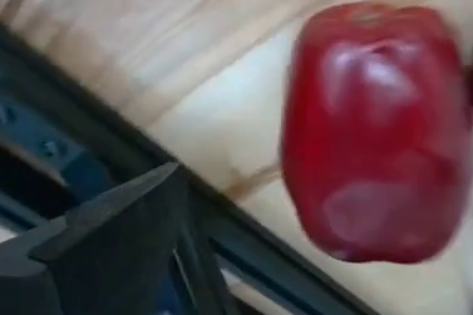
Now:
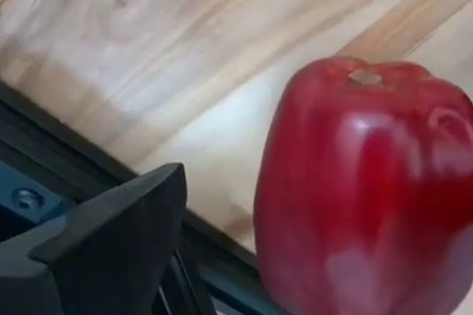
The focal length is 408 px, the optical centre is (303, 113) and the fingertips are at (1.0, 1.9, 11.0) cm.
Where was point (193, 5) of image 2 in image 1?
out of view
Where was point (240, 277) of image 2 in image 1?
[240, 235]
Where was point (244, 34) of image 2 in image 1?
[250, 6]
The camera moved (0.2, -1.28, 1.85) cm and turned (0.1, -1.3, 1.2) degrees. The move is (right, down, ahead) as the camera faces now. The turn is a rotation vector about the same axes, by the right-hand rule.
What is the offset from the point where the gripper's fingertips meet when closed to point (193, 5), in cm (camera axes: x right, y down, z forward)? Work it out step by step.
Match in image 1: out of view, so can't triangulate
Depth by eye: about 12.9 cm
Right of the camera = (x - centre x) * depth / focal length = (193 - 303) * 12.9 / 408 = -3.5 cm
Down from the camera = (y - centre y) * depth / focal length = (5 - 113) * 12.9 / 408 = -3.4 cm
From the fingertips = (right, down, depth) - fingertips = (-3.5, -3.4, 12.9) - (1.0, 1.9, 11.0) = (-4.5, -5.3, 1.9) cm
Between the fingers? no
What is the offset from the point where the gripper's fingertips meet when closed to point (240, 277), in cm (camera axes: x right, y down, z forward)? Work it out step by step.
Match in image 1: (240, 235)
Lens distortion: small
Corrected for the turn = (240, 235) rotated by (-0.1, 1.3, -1.2) degrees = (252, 237)
Disparity in y = 237 - 277 = -40 px
Pixels from centre = 237 - 113 = 124 px
Depth = (focal length * move down - pixels from centre * move ahead) / disparity = (408 * (-1.28) - 124 * 1.85) / (-40) = (-522.24 - 229.4) / (-40) = -751.64 / (-40) = 18.8 cm
Right of the camera = (x - centre x) * depth / focal length = (240 - 303) * 18.8 / 408 = -2.9 cm
Down from the camera = (y - centre y) * depth / focal length = (277 - 113) * 18.8 / 408 = 7.6 cm
From the fingertips = (right, down, depth) - fingertips = (-2.9, 7.6, 18.8) - (1.0, 1.9, 11.0) = (-3.9, 5.7, 7.8) cm
Between the fingers? no
